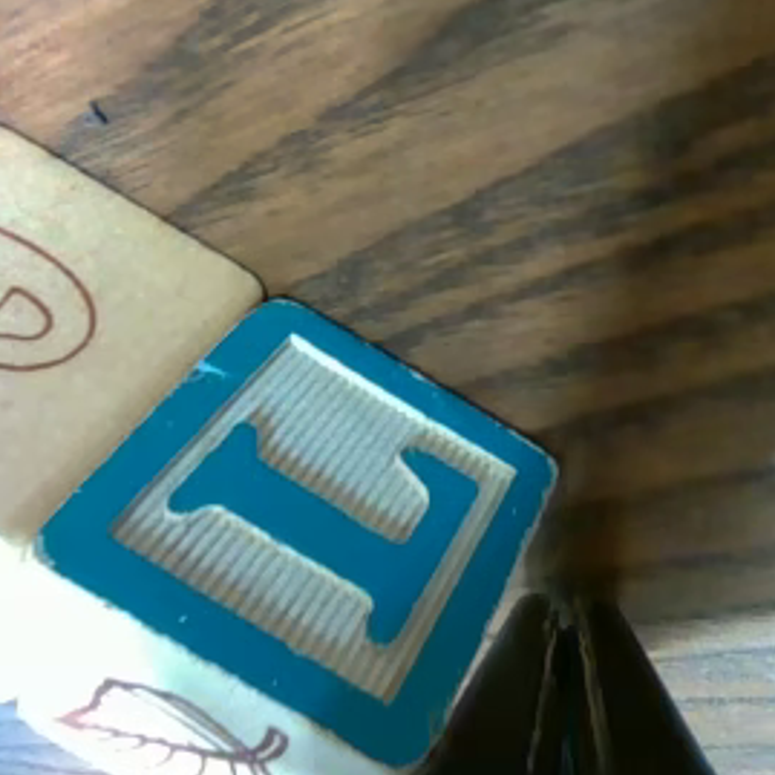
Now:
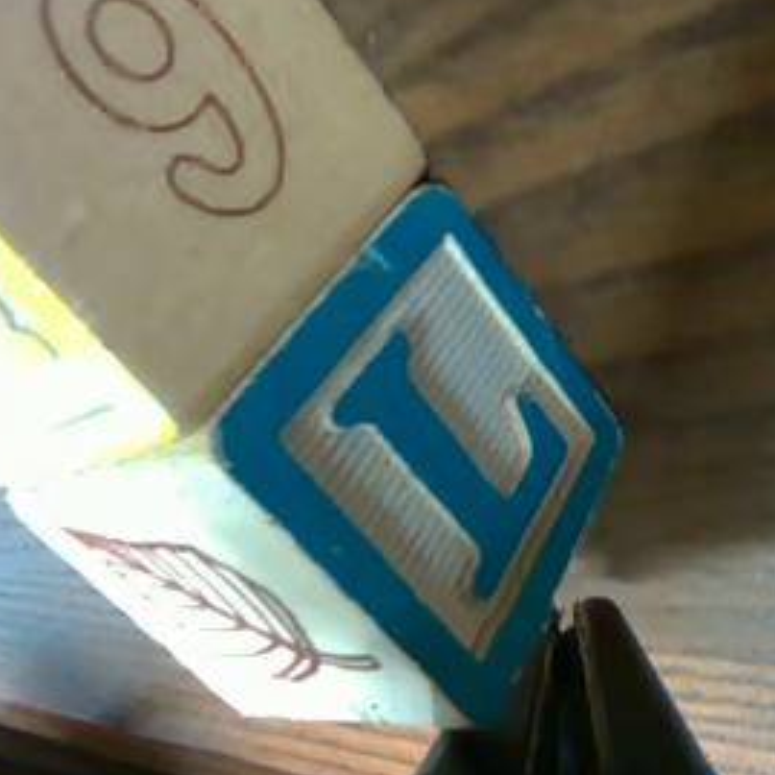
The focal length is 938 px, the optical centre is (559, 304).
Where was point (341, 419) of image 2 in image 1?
moved
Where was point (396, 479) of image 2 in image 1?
moved
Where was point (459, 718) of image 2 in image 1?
on the gripper
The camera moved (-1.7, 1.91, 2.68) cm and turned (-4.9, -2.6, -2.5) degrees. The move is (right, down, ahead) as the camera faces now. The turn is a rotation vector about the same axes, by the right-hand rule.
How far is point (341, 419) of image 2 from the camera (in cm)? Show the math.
Match in image 1: it moved, so can't triangulate
Estimated depth ≈ 6.3 cm
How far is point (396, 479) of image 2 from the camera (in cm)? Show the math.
Match in image 1: it moved, so can't triangulate
Estimated depth ≈ 6.6 cm
